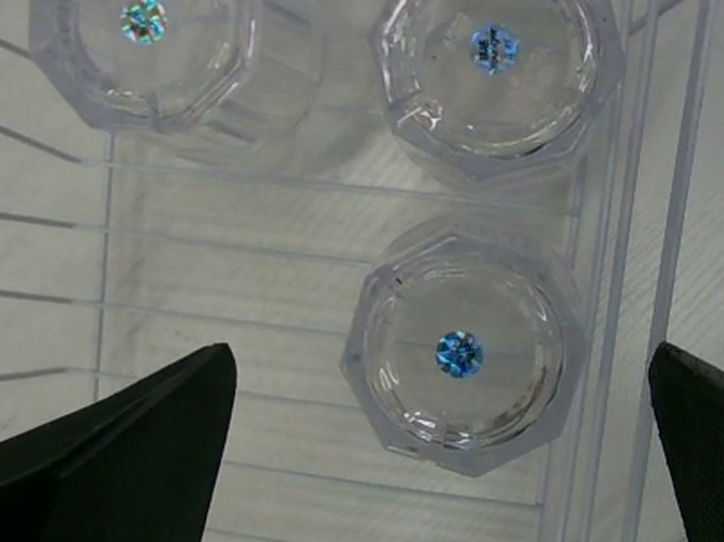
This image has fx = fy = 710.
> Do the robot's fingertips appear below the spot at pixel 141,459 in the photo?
no
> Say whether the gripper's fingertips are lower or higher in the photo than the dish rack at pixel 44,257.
lower
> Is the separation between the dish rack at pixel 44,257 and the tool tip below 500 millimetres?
yes
